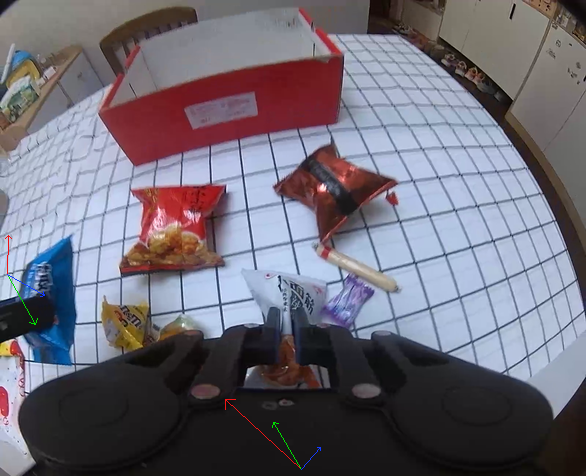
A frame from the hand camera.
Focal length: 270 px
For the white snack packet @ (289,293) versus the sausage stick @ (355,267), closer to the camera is the white snack packet.
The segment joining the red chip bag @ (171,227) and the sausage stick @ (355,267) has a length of 7 in.
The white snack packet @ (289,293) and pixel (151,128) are 10 in apart.
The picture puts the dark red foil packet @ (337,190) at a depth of 9 in.
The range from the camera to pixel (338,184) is 9 in.
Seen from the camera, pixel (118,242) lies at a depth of 11 in.
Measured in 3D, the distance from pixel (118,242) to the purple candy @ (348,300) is 10 in.
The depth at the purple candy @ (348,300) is 9 in.
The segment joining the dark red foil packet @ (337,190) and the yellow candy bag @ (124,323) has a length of 9 in.
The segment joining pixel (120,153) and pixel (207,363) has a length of 16 in.
